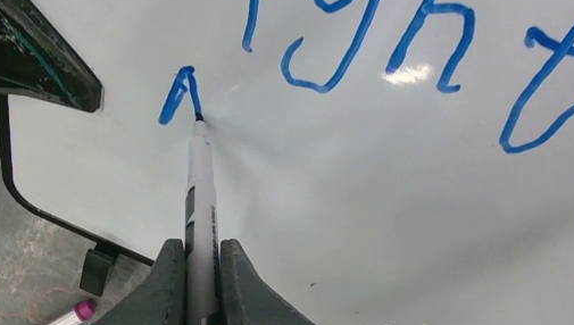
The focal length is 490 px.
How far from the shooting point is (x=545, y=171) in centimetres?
16.7

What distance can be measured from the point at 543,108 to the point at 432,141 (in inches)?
1.23

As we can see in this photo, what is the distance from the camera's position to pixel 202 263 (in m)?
0.12

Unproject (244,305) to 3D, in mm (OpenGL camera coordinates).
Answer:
(-8, -27, -92)

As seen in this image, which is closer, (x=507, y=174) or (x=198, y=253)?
(x=198, y=253)

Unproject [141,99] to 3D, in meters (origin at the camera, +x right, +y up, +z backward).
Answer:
(-0.055, 0.024, -0.182)

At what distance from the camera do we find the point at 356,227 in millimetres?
199

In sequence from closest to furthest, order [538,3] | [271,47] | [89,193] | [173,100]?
[538,3]
[271,47]
[173,100]
[89,193]

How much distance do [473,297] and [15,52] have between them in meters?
0.20

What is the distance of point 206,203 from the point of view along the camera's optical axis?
14.9 cm

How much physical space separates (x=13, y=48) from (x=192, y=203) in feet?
0.30

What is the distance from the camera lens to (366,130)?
0.559ft

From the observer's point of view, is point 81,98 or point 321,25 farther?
point 81,98

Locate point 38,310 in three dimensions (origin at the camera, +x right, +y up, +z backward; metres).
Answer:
(-0.140, -0.083, -0.254)

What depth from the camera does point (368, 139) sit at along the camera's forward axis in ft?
0.57

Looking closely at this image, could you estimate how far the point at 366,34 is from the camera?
151 mm

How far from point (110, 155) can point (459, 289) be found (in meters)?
0.15

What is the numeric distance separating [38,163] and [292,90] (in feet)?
0.42

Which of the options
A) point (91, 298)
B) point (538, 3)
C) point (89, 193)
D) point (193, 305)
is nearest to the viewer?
point (193, 305)

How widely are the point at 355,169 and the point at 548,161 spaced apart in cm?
5.8

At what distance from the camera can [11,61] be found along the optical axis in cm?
17.1

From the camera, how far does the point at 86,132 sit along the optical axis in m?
0.20

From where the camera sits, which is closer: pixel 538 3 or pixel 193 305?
pixel 193 305
